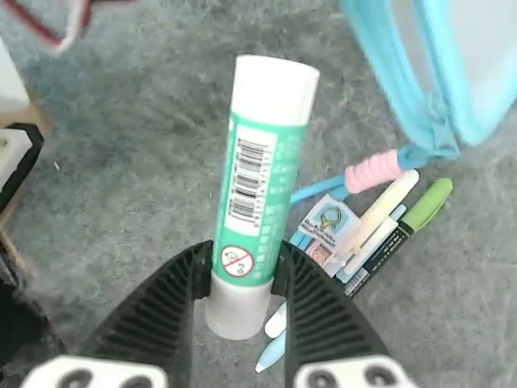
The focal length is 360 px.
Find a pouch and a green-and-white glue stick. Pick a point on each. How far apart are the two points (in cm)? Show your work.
Pouch: pixel (452, 65), depth: about 13.1 cm
Green-and-white glue stick: pixel (260, 178), depth: about 10.1 cm
Offset across the image: about 8.0 cm
Depth offset = 13.1 - 10.1 = 3.0 cm
Distance = sqrt(offset across the image^2 + depth offset^2) = sqrt(8.0^2 + 3.0^2) = 8.5 cm
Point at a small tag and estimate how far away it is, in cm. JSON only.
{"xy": [323, 222], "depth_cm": 23.1}
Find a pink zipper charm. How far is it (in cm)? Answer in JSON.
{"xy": [376, 168], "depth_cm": 21.3}
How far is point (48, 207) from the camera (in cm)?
21.6
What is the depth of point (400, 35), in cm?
14.1
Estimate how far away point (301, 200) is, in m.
0.235
